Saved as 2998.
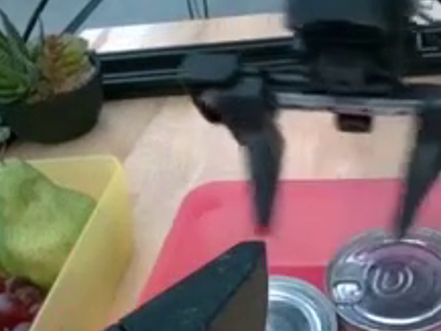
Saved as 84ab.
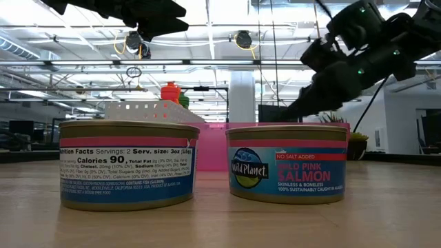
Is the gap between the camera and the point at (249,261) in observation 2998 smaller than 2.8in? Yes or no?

No

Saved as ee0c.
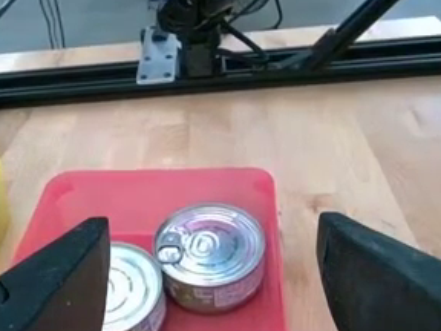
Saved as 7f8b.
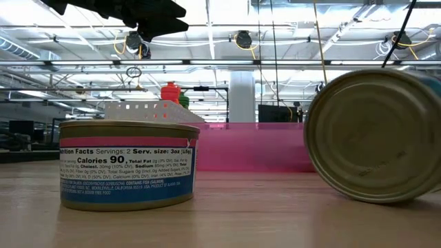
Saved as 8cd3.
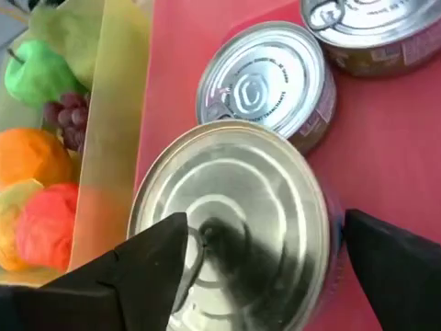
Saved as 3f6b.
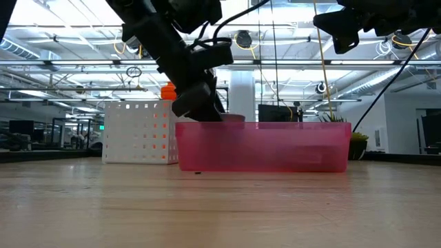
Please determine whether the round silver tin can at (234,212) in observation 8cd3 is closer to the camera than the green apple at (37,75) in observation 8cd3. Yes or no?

Yes

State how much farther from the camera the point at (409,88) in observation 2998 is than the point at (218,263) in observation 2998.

The point at (409,88) in observation 2998 sits 9.7in further back.

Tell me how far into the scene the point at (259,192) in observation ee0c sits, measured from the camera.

Looks like 16.1in.

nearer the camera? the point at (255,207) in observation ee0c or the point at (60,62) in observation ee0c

Should be the point at (255,207) in observation ee0c.

